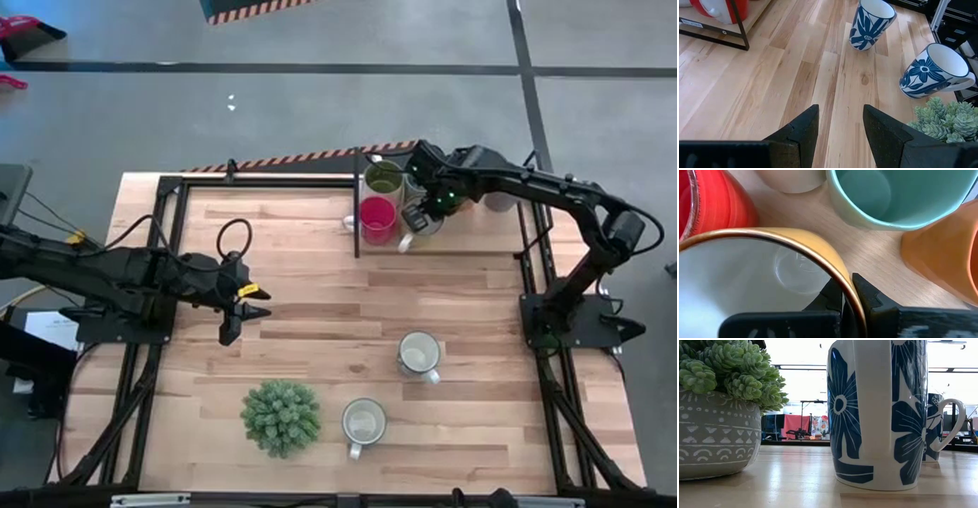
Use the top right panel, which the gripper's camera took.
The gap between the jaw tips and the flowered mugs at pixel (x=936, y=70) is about 24.6 cm.
